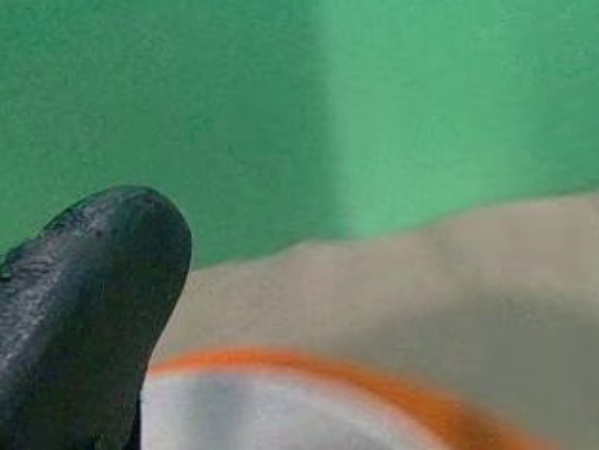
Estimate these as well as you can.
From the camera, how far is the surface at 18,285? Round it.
3 inches

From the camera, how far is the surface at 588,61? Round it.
15 inches

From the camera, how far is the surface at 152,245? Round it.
4 inches

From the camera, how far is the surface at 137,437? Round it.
4 inches

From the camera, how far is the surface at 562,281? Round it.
14 inches

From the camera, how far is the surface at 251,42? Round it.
14 inches

